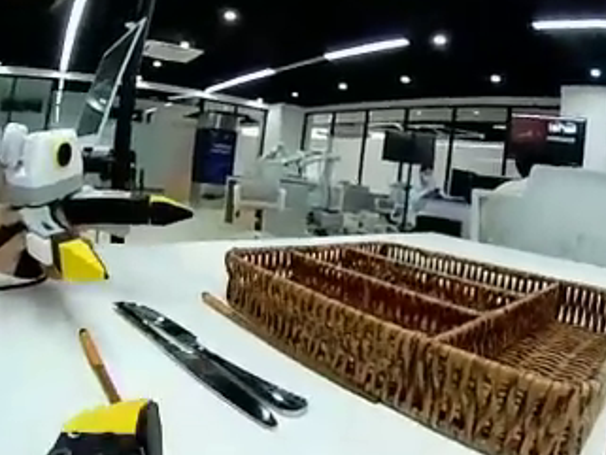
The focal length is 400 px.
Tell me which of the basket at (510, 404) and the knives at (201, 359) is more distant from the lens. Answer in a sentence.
As for the basket at (510, 404) and the knives at (201, 359), the farther away is the knives.

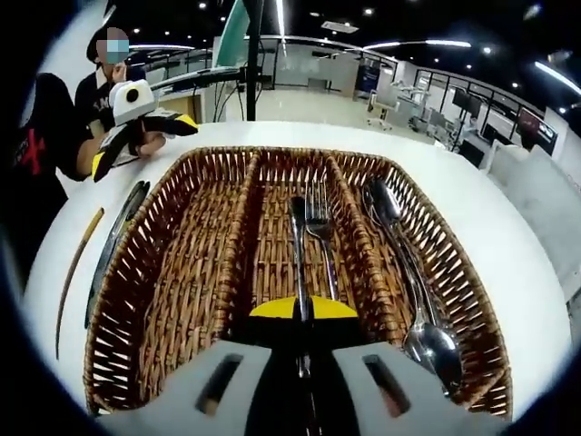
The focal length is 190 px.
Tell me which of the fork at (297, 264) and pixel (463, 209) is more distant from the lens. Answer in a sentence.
As for the fork at (297, 264) and pixel (463, 209), the farther away is pixel (463, 209).

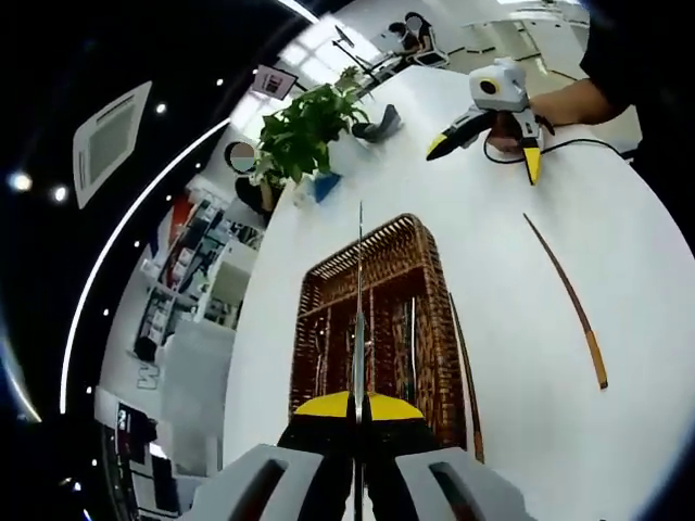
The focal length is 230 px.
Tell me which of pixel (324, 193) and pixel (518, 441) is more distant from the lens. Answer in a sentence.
As for pixel (324, 193) and pixel (518, 441), the farther away is pixel (324, 193).

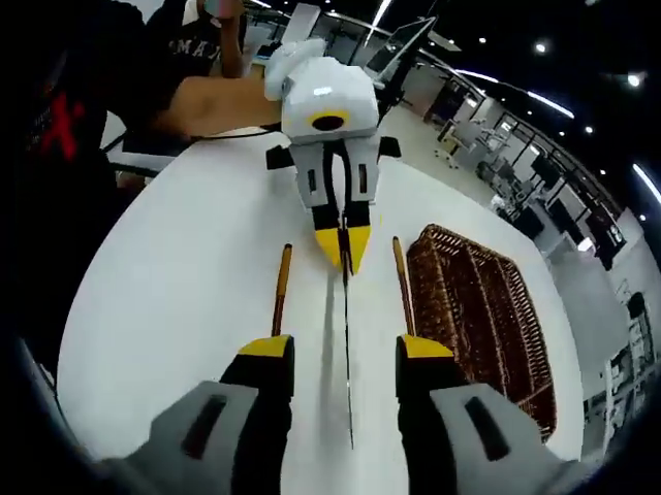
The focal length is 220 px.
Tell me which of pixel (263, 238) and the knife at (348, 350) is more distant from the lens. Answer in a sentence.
As for pixel (263, 238) and the knife at (348, 350), the farther away is pixel (263, 238).

